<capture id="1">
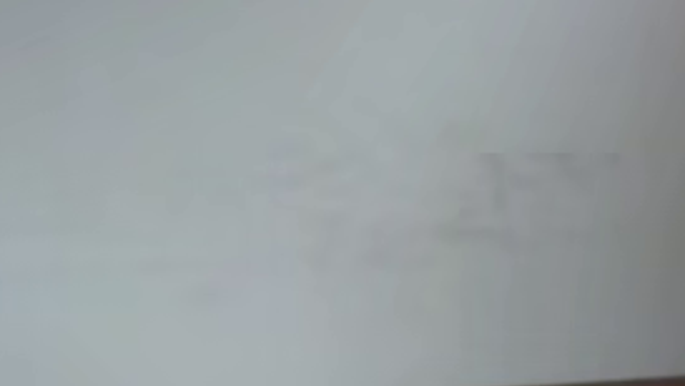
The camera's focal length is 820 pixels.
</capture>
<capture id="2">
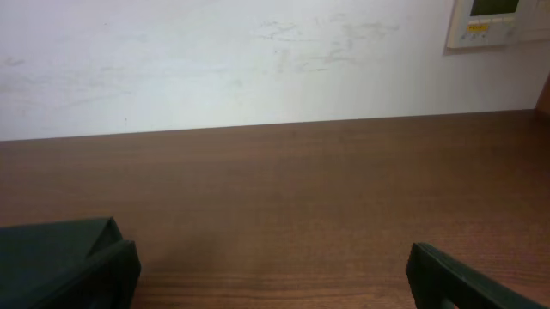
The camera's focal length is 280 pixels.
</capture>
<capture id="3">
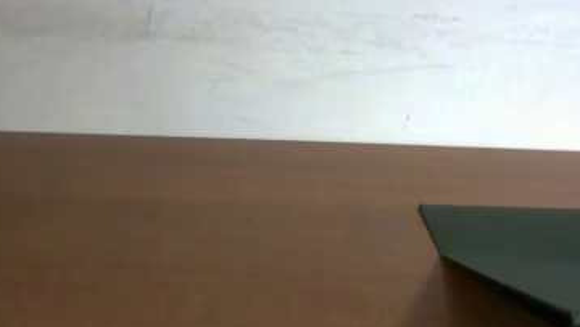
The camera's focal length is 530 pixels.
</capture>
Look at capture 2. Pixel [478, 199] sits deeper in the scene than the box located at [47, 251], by 14 cm.
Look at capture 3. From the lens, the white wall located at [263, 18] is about 57 cm away.
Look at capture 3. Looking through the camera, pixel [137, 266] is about 40 cm away.
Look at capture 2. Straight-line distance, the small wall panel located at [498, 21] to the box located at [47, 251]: 74 cm.
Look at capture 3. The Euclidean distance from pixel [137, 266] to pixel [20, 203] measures 16 cm.
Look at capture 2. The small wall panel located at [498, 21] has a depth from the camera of 51 cm.
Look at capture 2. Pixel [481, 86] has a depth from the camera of 58 cm.
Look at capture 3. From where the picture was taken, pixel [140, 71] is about 59 cm away.
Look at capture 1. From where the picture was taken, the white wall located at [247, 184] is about 61 cm away.
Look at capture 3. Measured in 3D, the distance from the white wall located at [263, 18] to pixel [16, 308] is 38 cm.
